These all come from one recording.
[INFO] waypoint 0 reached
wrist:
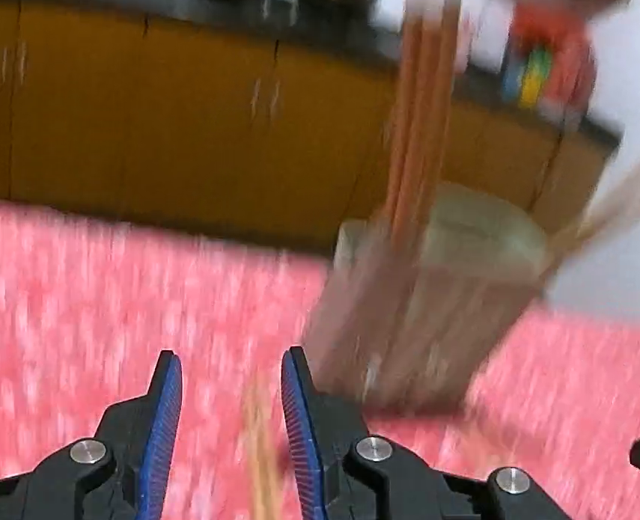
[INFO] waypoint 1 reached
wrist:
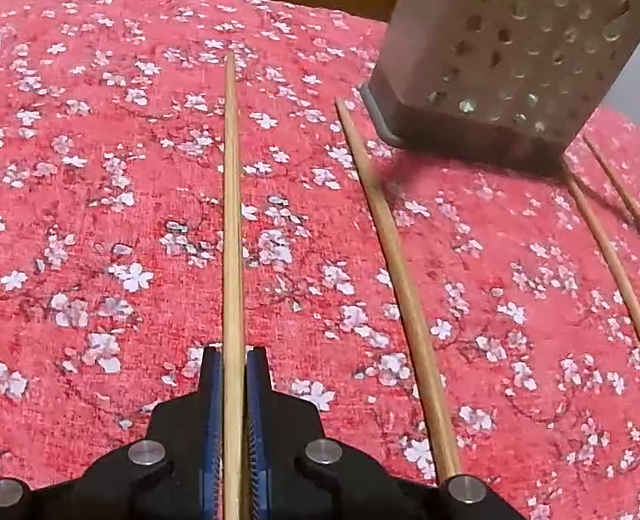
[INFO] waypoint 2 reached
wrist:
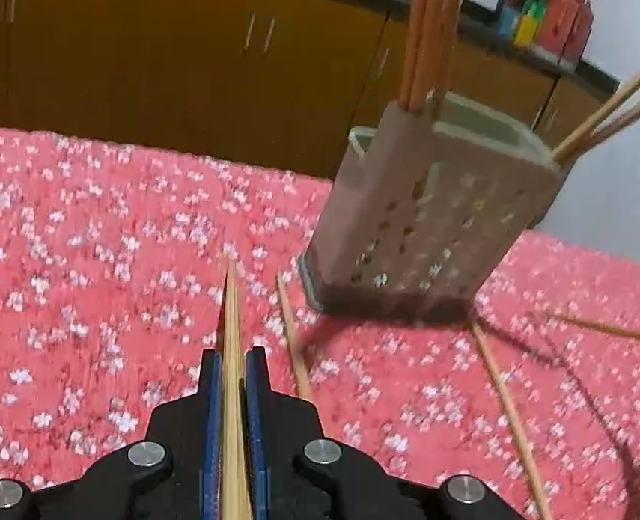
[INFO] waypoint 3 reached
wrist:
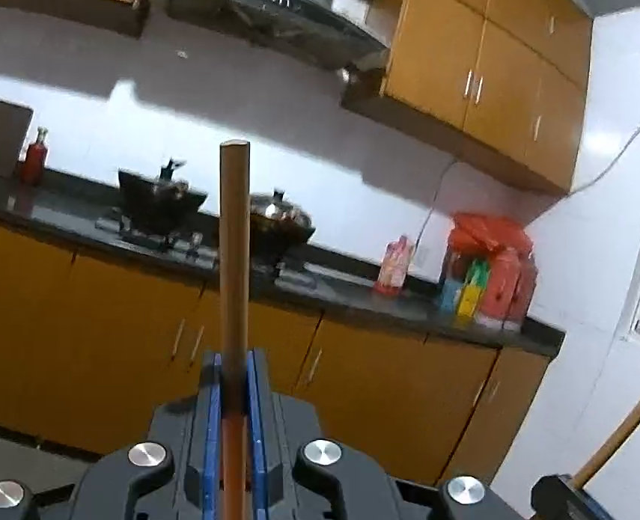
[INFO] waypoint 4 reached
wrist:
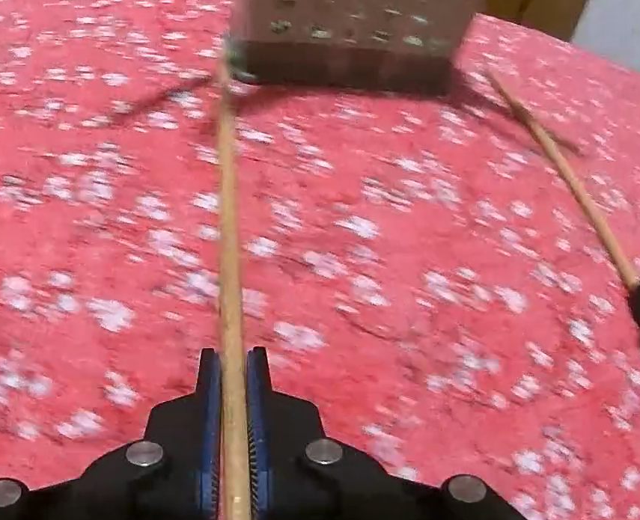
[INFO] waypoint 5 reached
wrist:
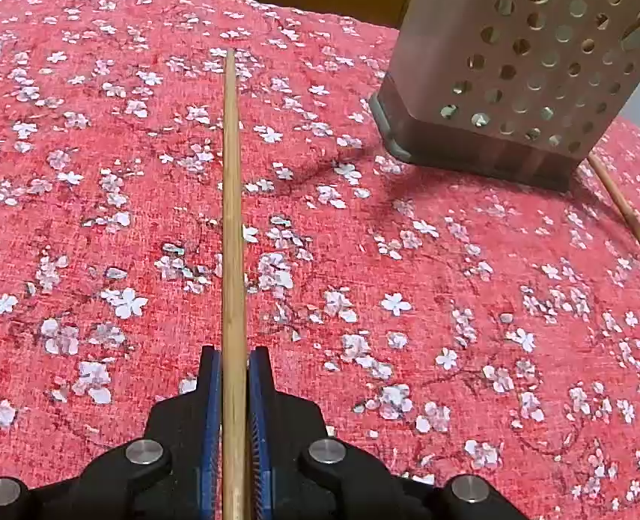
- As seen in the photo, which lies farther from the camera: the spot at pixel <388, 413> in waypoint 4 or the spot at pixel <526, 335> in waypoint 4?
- the spot at pixel <526, 335> in waypoint 4
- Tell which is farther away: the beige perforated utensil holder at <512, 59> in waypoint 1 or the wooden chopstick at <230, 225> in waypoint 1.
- the beige perforated utensil holder
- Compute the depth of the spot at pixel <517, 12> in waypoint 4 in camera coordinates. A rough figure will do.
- 5ft
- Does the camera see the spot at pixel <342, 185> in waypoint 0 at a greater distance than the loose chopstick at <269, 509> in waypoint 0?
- yes
